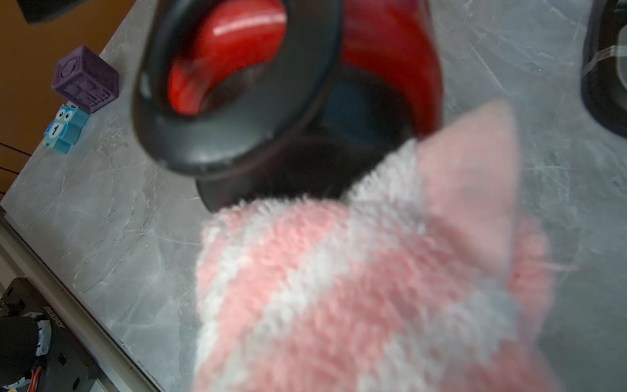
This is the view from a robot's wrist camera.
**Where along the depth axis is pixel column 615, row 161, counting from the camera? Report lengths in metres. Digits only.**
0.191

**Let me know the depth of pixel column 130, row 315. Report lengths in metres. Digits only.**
0.284

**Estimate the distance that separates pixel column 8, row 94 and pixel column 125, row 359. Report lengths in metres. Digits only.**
0.471

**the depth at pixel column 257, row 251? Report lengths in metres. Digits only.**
0.052

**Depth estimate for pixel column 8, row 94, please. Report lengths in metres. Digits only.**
0.443

